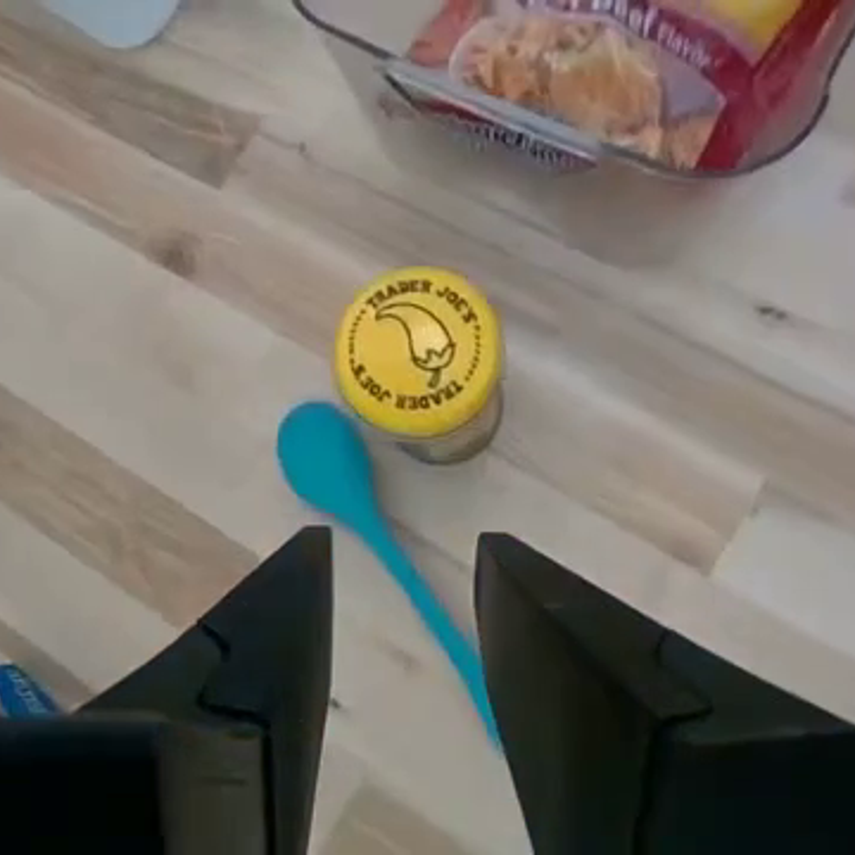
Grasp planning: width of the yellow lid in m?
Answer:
0.047 m
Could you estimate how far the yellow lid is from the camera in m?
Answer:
0.217 m
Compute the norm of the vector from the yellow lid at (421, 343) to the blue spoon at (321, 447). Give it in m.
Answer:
0.114 m
